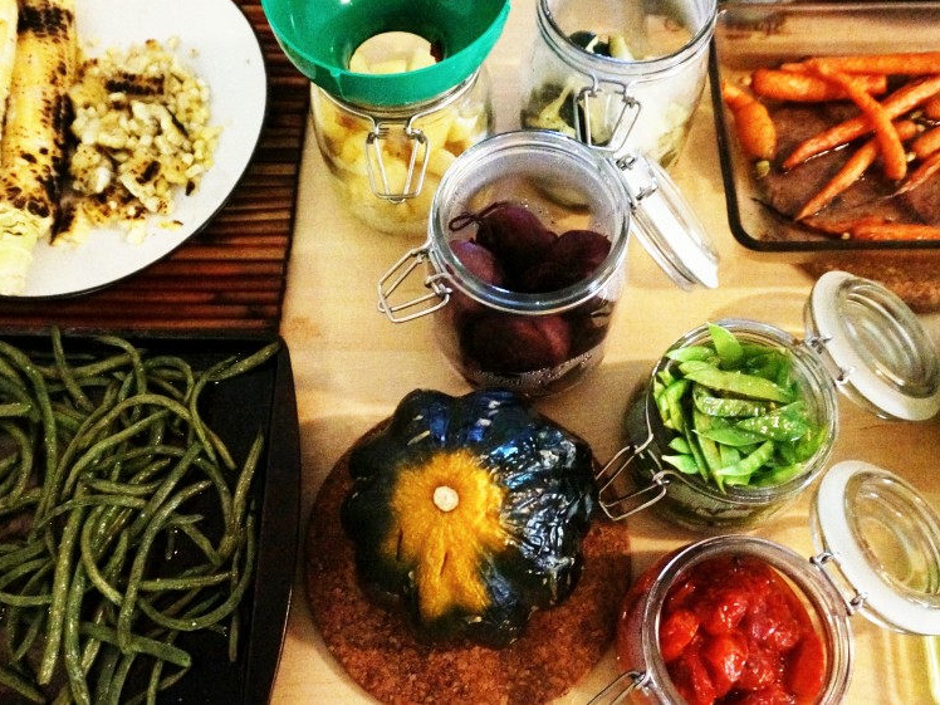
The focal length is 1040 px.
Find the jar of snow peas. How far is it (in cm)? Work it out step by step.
Location: (765, 405)
Opposite edges: (598, 498), (918, 321)
Span in the image = sqrt((918 - 598)^2 + (498 - 321)^2) = 366 px
Actual span ≈ 19.1 cm
Depth = focal length * actual span / span in the image = 1040 * 19.1 / 366 = 54.3 cm
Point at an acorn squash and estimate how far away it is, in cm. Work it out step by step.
Location: (470, 514)
Opposite edges: (436, 641), (498, 391)
Span in the image = sqrt((498 - 436)^2 + (641 - 391)^2) = 258 px
Actual span ≈ 12.6 cm
Depth = focal length * actual span / span in the image = 1040 * 12.6 / 258 = 50.8 cm
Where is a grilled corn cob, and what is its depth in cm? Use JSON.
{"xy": [32, 130], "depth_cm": 62.8}
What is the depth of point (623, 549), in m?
0.576
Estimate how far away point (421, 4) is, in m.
0.613
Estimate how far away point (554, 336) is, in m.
0.539
